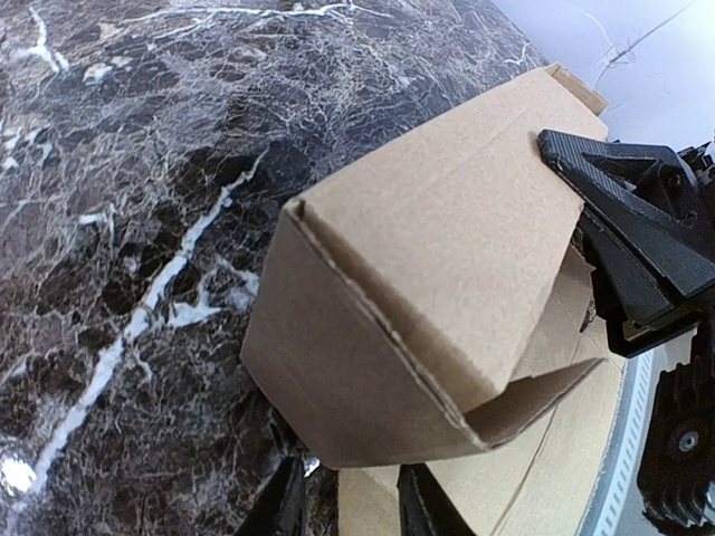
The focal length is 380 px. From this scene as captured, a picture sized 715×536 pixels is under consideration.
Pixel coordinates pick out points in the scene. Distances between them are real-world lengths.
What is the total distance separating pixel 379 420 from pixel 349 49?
0.244 metres

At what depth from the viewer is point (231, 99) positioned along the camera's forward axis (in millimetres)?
176

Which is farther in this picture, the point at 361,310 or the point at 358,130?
the point at 358,130

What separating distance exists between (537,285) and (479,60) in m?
0.362

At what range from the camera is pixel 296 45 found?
0.214 meters

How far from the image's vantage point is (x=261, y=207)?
0.163 m

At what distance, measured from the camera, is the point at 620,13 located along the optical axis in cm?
42.5

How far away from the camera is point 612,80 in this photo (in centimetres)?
50.7

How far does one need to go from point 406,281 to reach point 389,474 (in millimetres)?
118

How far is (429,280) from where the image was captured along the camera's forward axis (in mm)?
66

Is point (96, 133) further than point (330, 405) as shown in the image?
Yes

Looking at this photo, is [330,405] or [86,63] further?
[86,63]

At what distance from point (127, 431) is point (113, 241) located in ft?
0.229

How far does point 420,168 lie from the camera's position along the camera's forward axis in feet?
0.267

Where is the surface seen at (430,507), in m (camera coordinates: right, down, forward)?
(0.016, 0.046, 0.063)

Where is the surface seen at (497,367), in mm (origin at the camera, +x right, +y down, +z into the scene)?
(26, 17, 61)

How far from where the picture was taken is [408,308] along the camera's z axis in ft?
0.205
